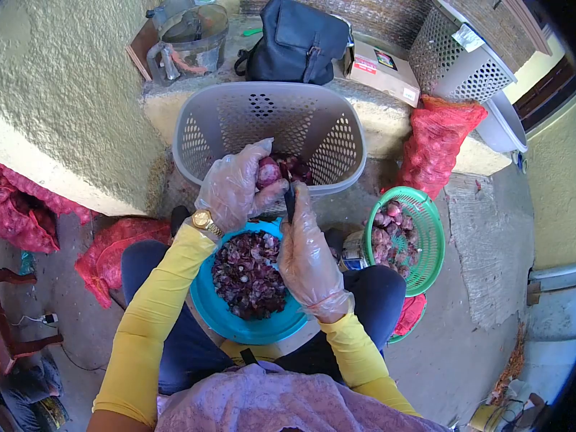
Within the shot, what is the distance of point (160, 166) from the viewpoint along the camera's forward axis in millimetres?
745

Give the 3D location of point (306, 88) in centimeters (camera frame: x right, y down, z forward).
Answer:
(5.7, -34.5, 53.4)

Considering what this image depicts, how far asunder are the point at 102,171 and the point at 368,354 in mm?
660

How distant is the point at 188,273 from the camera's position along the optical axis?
28.3cm

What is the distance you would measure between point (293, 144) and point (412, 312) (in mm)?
783

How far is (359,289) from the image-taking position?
42.4 centimetres

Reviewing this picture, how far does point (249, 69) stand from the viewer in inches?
20.79

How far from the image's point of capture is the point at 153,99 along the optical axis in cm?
52.2

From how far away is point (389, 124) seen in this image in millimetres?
727

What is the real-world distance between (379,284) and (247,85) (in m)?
0.569

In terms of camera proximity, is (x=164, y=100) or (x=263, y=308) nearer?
(x=164, y=100)

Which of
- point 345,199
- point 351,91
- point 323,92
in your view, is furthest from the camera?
point 345,199

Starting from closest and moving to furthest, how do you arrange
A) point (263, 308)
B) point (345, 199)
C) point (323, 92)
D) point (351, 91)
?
1. point (323, 92)
2. point (351, 91)
3. point (263, 308)
4. point (345, 199)

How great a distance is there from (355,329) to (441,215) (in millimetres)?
1075

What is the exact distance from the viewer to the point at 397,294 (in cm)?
35.8

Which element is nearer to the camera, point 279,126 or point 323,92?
point 323,92

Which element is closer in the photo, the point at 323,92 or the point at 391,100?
the point at 323,92

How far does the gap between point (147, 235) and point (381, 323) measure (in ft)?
2.434

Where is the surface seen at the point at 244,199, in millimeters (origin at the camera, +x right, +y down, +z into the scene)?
(-57, -22, 291)

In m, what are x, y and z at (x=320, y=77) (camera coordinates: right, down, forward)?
(0.103, -0.401, 0.554)

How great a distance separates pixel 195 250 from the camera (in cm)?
28.8

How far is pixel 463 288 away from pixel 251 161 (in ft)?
4.444

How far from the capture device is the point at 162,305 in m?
0.260
